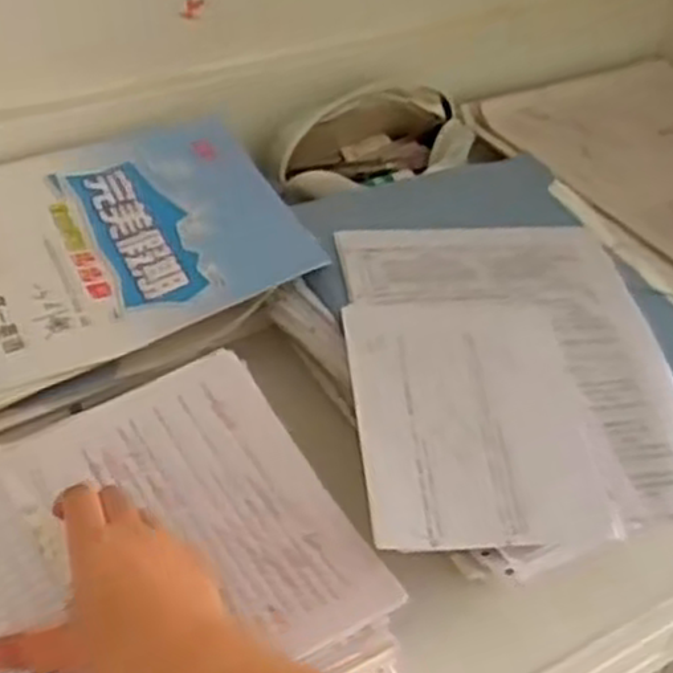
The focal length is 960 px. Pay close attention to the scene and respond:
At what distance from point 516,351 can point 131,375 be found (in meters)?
0.256

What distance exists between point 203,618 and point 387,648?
13.4 centimetres

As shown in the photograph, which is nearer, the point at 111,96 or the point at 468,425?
the point at 468,425

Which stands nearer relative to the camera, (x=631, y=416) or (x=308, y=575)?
(x=308, y=575)

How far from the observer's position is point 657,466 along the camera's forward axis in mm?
537

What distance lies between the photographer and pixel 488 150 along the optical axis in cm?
90.1

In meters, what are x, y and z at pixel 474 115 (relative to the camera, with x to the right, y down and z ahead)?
(0.131, -0.204, 0.927)

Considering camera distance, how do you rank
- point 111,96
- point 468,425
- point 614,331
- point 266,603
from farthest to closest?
point 111,96 > point 614,331 > point 468,425 > point 266,603

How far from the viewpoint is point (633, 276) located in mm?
683

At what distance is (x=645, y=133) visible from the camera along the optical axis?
3.112 ft

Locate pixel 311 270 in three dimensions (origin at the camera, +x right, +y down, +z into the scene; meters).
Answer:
(-0.016, -0.042, 0.660)

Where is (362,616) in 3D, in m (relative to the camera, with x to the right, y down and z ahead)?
(0.013, 0.147, 0.488)

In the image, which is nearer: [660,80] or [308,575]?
[308,575]

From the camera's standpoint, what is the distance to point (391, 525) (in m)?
0.503

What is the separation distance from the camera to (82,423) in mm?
578

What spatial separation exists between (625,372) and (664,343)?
0.168ft

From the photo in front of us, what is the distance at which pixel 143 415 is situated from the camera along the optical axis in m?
0.583

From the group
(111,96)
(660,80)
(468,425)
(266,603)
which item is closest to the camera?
(266,603)

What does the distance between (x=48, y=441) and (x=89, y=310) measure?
0.366 feet

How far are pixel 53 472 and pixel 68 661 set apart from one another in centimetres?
12.9

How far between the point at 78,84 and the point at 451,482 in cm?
44.0

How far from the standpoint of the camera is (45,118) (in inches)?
29.81

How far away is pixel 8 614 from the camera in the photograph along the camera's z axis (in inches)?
18.73
